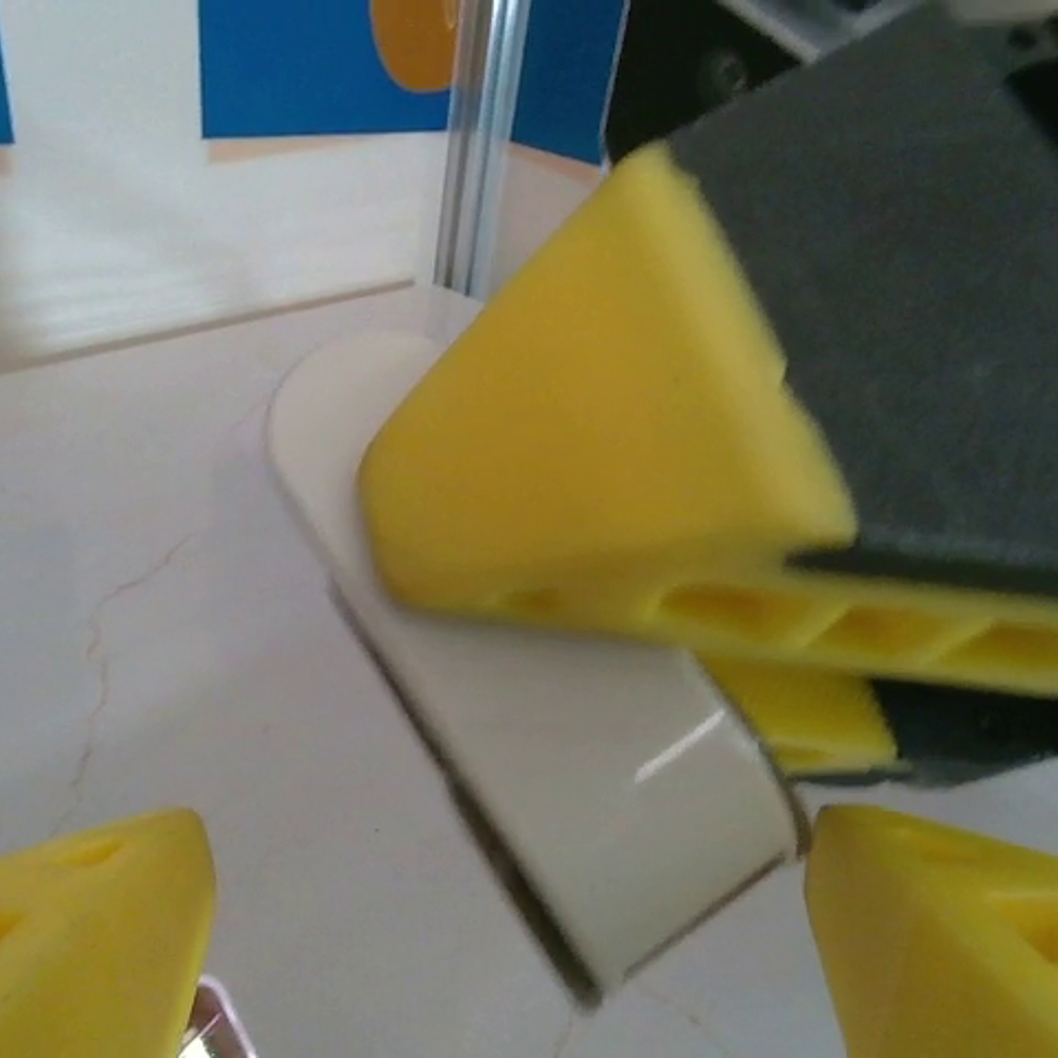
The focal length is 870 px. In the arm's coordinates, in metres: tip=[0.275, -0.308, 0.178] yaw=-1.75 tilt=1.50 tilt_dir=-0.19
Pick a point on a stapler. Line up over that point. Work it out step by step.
Stapler: pixel (560, 772)
Where the gripper would land: (509, 850)
Offset right in the image ≈ 0.002 m
Offset up in the image ≈ -0.009 m, ignoring height (the point only appears above the landing spot because of the viewpoint)
Image right, in the arm's axes = (cos(yaw), sin(yaw)) = (cos(-1.75), sin(-1.75)) = (-0.178, -0.984)
Image up, in the arm's axes = (-sin(yaw), cos(yaw)) = (0.984, -0.178)
Move = offset right × image right + offset up × image up = 0.002 × (-0.178, -0.984) + (-0.009) × (0.984, -0.178) = (-0.009, 0.000) m
New position = tip + move = (0.275, -0.308) + (-0.009, 0.000) = (0.266, -0.308) m
Distance to move = √((-0.009)² + 0.000²) = 0.009 m
Lined up before the move (within 0.02 m)? 0.009 < 0.02, so yes
